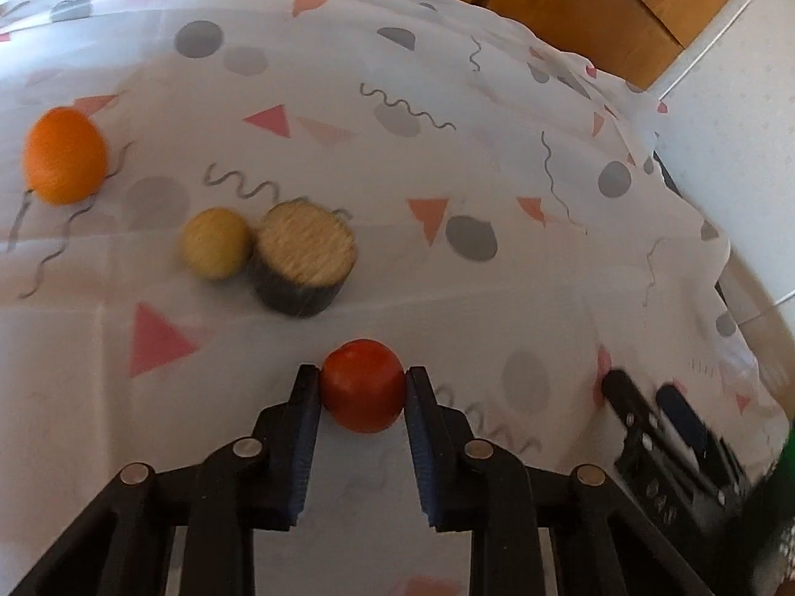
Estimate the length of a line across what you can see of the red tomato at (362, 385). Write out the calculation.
Real span ≈ 3.0 cm
Endpoints: (362, 338), (362, 432)
Span in the image = 432 − 338 = 94 px
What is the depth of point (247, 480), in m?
0.069
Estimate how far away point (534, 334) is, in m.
0.170
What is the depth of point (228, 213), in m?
0.123
